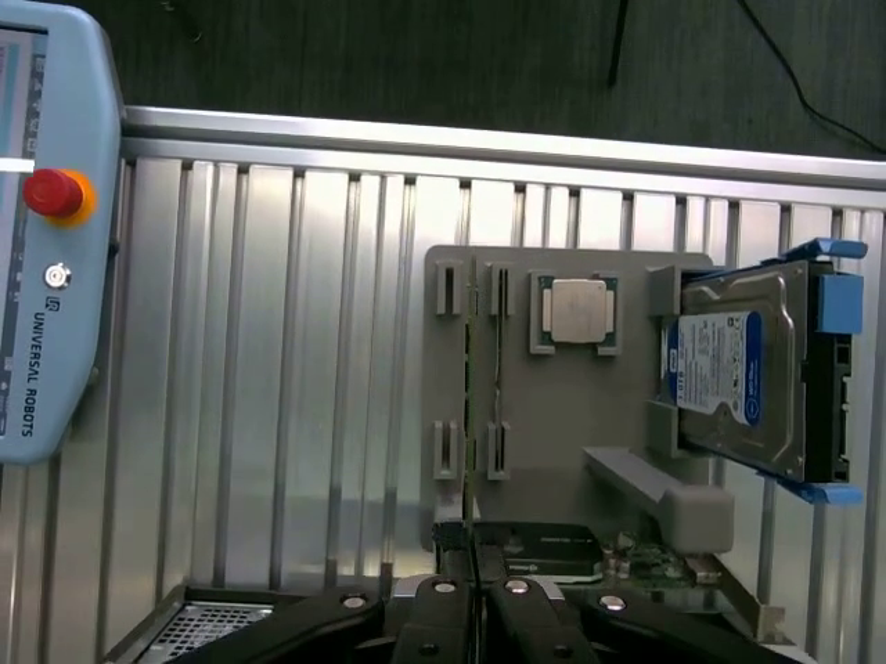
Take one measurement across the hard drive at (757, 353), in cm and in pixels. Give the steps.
Real size ≈ 10.3 cm
Edges: (751, 466), (762, 266)
Size in the image = √((762 − 751)² + (466 − 266)²) = 200 px
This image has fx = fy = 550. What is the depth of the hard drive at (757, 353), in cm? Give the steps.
Distance from the camera = focal length × real size / size in the image = 550 × 10.3 / 200 = 28.3 cm
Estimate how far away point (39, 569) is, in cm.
37.9
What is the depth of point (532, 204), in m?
0.396
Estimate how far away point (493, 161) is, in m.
0.400
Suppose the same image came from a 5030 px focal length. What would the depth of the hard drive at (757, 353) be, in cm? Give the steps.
Distance from the camera = focal length × real size / size in the image = 5030 × 10.3 / 200 = 259.0 cm
